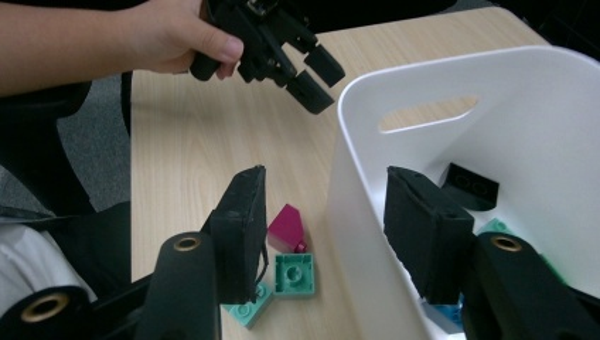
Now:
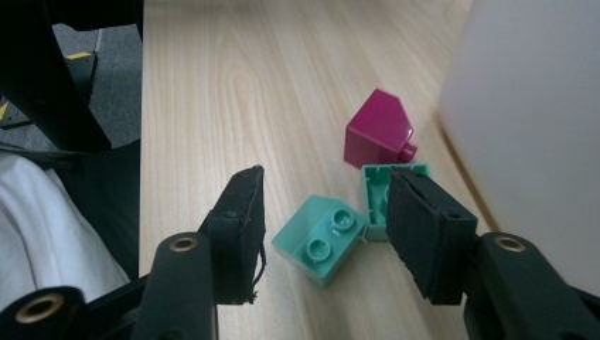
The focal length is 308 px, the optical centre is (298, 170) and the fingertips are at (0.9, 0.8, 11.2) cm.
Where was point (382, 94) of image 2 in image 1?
[290, 207]
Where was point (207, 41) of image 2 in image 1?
[179, 144]
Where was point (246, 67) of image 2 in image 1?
[208, 168]
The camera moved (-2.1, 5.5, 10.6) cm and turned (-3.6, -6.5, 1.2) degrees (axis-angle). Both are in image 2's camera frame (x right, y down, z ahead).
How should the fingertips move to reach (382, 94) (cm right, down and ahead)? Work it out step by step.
In image 1: (290, 207)
Lens distortion: small
Corrected for the turn = (290, 207) rotated by (3.6, 6.5, -1.2) degrees = (326, 187)
Shift in y = 187 - 94 = 93 px
Pixels from centre = 187 - 170 = 17 px
Depth = (focal length * move down - pixels from centre * move ahead) / shift = (308 * 5.5 - 17 * 10.6) / 93 = (1694 - 180.2) / 93 = 1513.8 / 93 = 16.3 cm
Right of the camera = (x - centre x) * depth / focal length = (382 - 298) * 16.3 / 308 = 4.4 cm
Down from the camera = (y - centre y) * depth / focal length = (94 - 170) * 16.3 / 308 = -4.0 cm
From the fingertips = (right, down, depth) - fingertips = (4.4, -4.0, 16.3) - (0.9, 0.8, 11.2) = (3.5, -4.8, 5.1) cm
Between the fingers? no
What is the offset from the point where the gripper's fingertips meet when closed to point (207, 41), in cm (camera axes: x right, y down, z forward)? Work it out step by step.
In image 1: (179, 144)
Lens distortion: small
Corrected for the turn = (179, 144) rotated by (3.6, 6.5, -1.2) degrees = (216, 128)
Shift in y = 128 - 41 = 87 px
Pixels from centre = 128 - 170 = -42 px
Depth = (focal length * move down - pixels from centre * move ahead) / shift = (308 * 5.5 - (-42) * 10.6) / 87 = (1694 - (-445.2)) / 87 = 2139.2 / 87 = 24.6 cm
Right of the camera ≈ -7.4 cm
Down from the camera ≈ -10.4 cm
From the fingertips = (right, down, depth) - fingertips = (-7.4, -10.4, 24.6) - (0.9, 0.8, 11.2) = (-8.3, -11.2, 13.4) cm
Between the fingers? no
